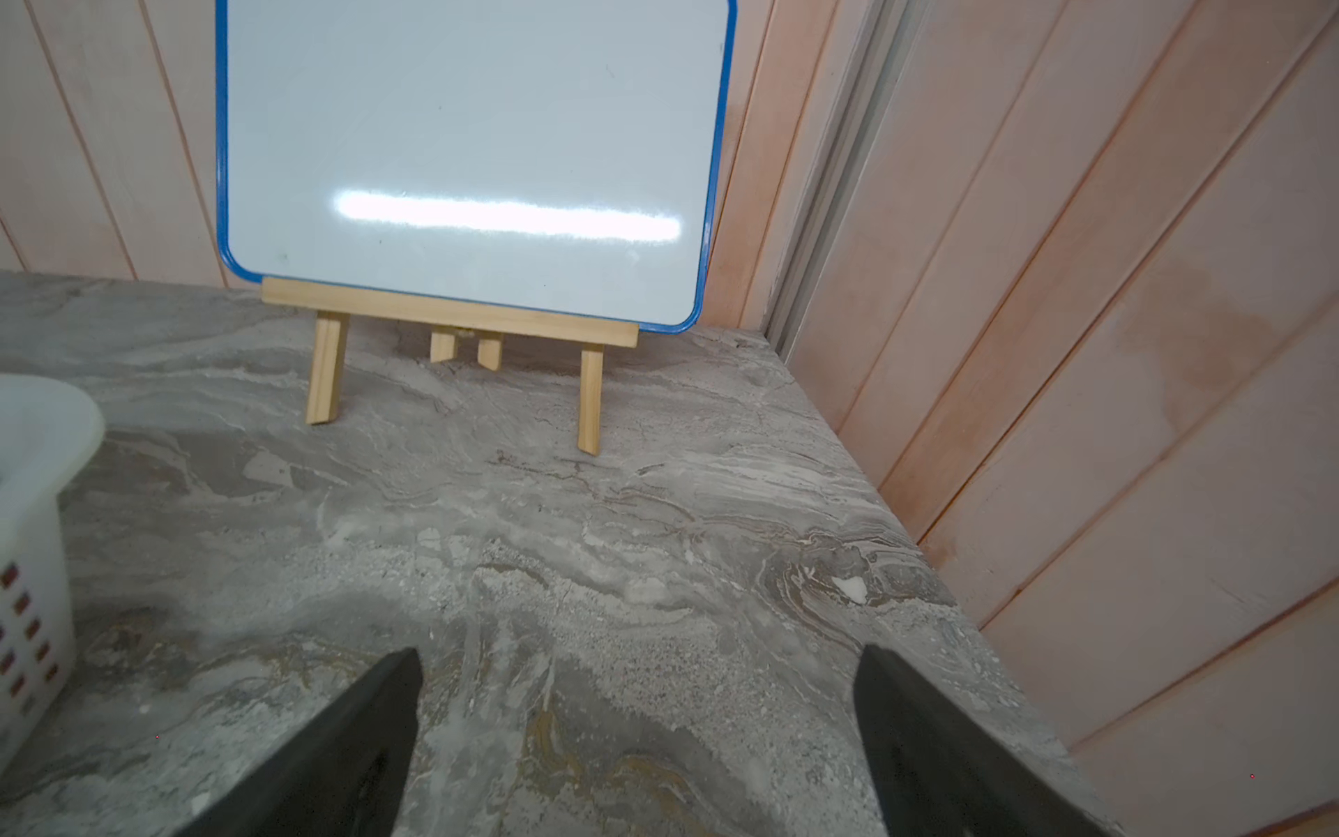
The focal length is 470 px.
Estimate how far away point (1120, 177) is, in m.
0.26
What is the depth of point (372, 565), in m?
0.25
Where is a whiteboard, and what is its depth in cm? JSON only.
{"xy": [471, 131], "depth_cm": 28.4}
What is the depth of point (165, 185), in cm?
38.4
